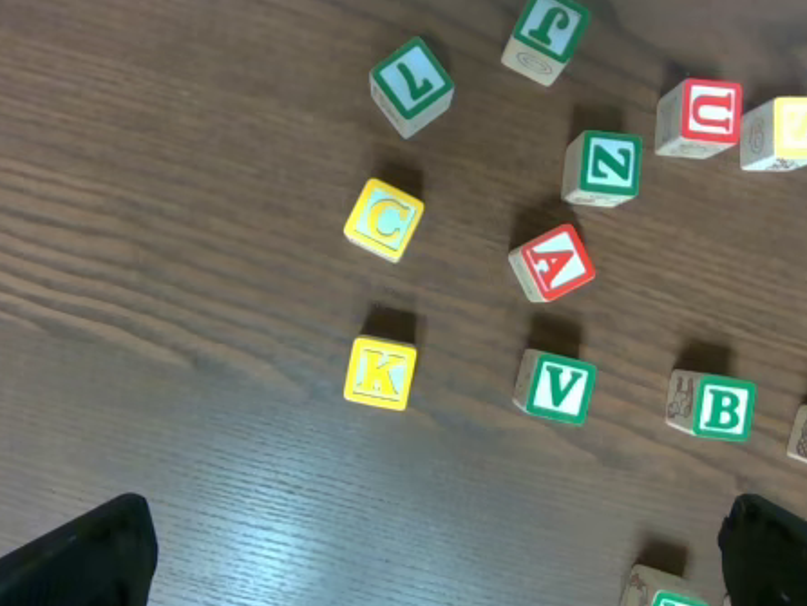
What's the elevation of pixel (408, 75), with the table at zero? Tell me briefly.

Relative to the table, the height of pixel (408, 75) is 31 mm.

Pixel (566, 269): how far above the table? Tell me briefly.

Measured up from the table, pixel (566, 269) is at 31 mm.

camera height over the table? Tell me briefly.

The camera is 308 mm above the table.

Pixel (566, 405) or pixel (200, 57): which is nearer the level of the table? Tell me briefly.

Of pixel (566, 405) and pixel (200, 57), pixel (200, 57) is lower.

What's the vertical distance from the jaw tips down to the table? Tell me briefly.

To bring its tips level with the table, the hand must descend 214 mm.

